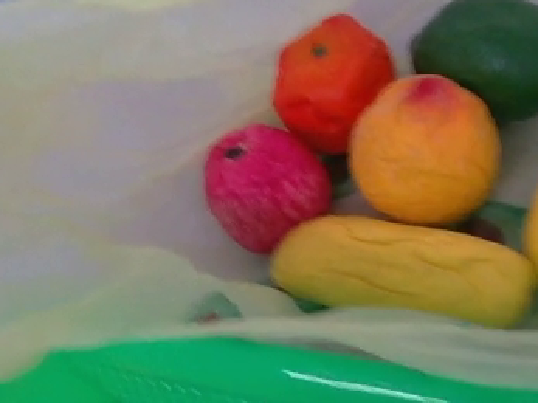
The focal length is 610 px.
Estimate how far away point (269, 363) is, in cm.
20.9
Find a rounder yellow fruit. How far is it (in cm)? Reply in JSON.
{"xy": [425, 141], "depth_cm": 26.5}
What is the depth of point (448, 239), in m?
0.26
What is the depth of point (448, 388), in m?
0.18
